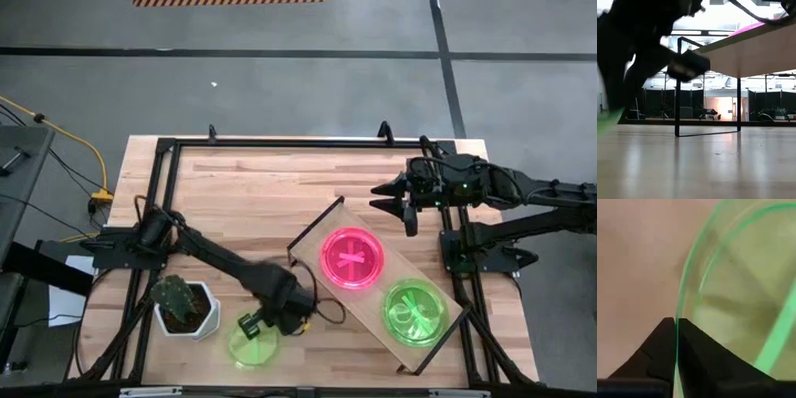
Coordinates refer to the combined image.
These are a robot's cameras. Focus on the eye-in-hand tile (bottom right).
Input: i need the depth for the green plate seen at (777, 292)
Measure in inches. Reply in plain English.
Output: Approximately 6.1 inches.
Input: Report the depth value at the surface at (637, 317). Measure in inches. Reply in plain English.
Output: I'd estimate 5.0 inches.
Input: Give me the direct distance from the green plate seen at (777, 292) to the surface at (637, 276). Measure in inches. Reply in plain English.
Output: That's roughly 3.2 inches.
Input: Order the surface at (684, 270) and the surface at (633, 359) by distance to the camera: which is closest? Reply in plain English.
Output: The surface at (633, 359) is in front.
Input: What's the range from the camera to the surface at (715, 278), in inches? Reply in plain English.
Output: 5.5 inches from the camera.
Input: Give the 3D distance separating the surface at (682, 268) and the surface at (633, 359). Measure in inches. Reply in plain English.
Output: That's roughly 2.9 inches.
